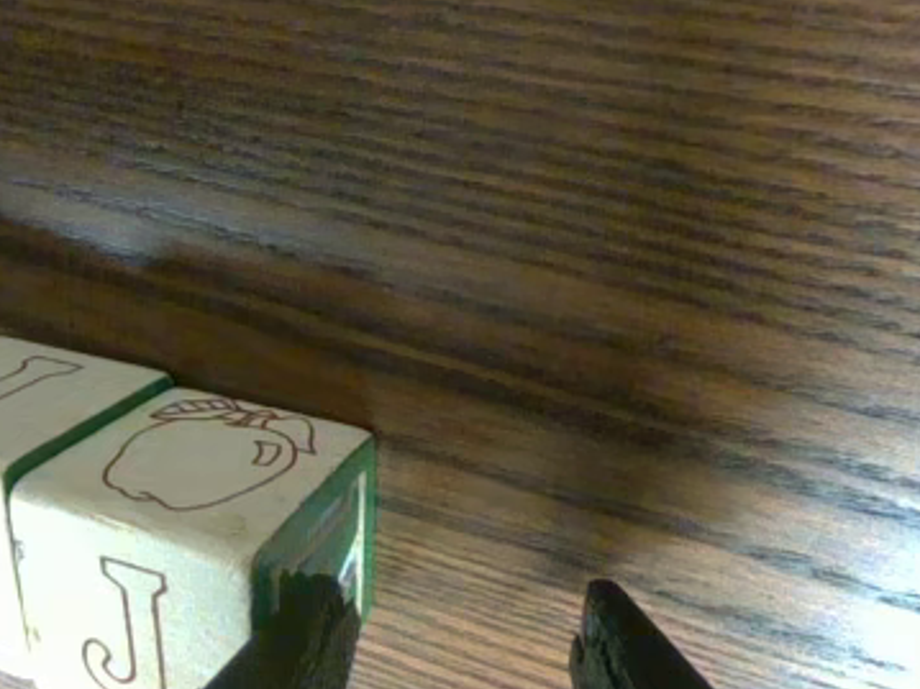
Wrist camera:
To line the gripper up with the pale block at <211, 498>, it needs to move 26 millimeters left.
